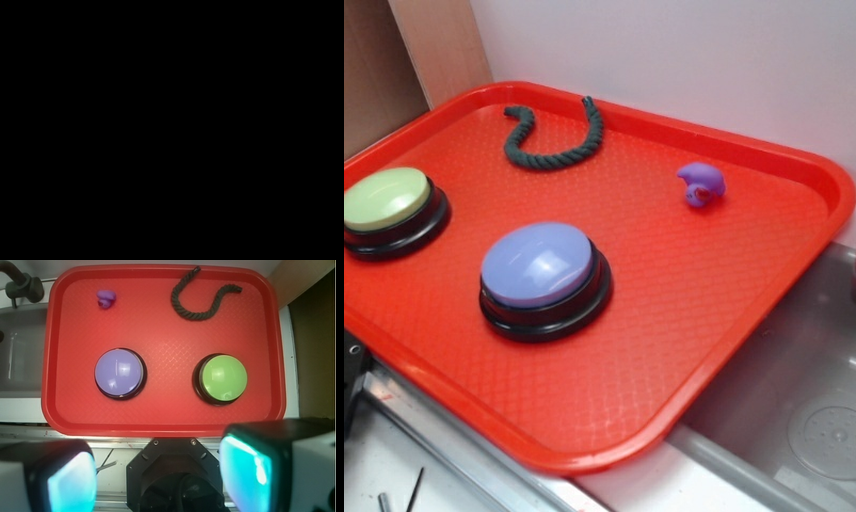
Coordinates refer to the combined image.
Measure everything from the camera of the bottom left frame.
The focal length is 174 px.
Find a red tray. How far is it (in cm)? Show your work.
Position in the image: (162, 418)
Endpoints: (44, 350), (281, 350)
Size in pixels = 281 − 44 = 237 px
Real size ≈ 40.6 cm
Distance = focal length × real size ÷ size in pixels = 174 × 40.6 ÷ 237 = 29.8 cm
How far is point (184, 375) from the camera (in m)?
0.297
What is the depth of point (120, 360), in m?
0.249
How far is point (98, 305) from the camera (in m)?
0.304
